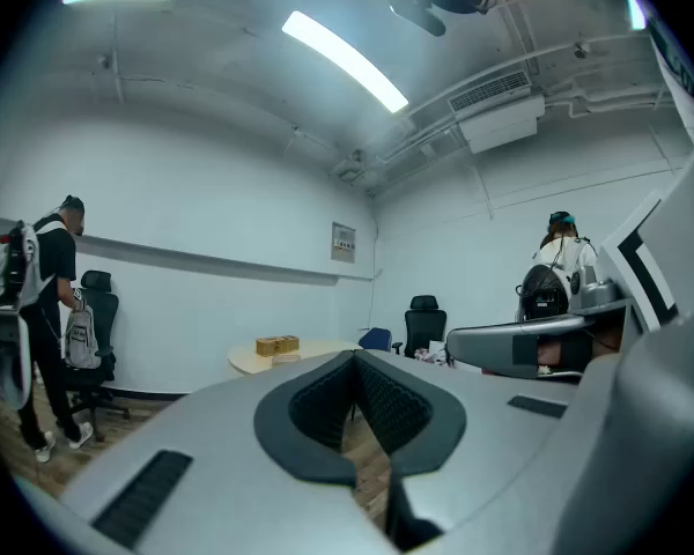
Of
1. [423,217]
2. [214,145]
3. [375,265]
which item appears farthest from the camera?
[375,265]

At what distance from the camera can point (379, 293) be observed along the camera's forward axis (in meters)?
2.629

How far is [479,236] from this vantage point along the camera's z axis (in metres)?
1.672

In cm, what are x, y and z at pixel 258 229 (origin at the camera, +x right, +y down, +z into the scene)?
(-93.9, -50.1, 169.3)

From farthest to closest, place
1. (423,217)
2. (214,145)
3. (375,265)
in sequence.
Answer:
1. (375,265)
2. (423,217)
3. (214,145)

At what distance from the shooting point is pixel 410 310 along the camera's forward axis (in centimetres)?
214.6

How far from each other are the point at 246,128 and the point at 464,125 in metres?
2.483

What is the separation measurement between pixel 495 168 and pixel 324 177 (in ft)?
7.461

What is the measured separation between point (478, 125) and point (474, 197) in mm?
836

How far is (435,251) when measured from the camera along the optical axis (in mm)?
2078

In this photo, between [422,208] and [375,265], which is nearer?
[422,208]

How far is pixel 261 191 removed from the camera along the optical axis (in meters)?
1.727

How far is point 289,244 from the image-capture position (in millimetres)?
1912

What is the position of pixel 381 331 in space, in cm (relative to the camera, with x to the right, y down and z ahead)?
(36.1, 57.5, 180.6)

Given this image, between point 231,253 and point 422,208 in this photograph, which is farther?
point 422,208

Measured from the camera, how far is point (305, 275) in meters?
2.164

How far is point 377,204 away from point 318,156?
1273mm

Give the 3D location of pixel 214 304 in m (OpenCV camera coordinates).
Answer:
(-1.302, 0.282, 1.482)

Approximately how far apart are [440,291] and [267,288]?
2025 mm

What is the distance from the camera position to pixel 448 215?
1.958 metres

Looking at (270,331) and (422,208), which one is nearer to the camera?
(270,331)

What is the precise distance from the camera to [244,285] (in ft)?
5.555

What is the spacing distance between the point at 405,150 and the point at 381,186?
860mm
